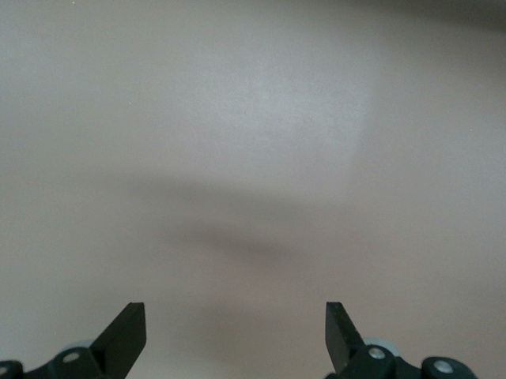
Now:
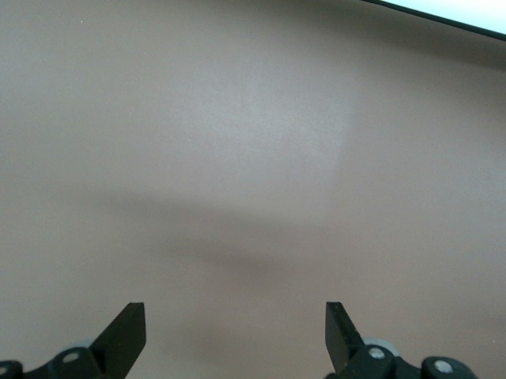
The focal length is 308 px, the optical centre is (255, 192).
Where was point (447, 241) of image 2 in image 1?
[477, 234]
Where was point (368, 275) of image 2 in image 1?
[389, 272]
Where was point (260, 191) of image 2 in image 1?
[271, 183]
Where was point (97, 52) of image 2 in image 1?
[92, 36]
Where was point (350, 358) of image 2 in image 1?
on the gripper
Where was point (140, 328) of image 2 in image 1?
on the gripper
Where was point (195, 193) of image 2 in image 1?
[202, 187]
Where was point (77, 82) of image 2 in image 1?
[73, 70]
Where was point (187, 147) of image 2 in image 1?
[192, 137]
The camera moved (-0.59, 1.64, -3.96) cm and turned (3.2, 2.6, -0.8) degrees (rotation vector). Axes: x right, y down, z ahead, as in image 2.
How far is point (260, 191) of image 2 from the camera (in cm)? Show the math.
Match in image 1: (271, 183)
Lens distortion: small
With the camera's turn undone = (271, 183) rotated by (-3.2, -2.6, 0.8) degrees = (257, 200)
Parallax in y = 200 - 191 = 9 px, too small to triangulate
Estimated depth ≈ 56.8 cm
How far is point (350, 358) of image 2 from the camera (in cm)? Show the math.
Match in image 1: it moves with the camera, so can't triangulate
Estimated depth ≈ 11.1 cm
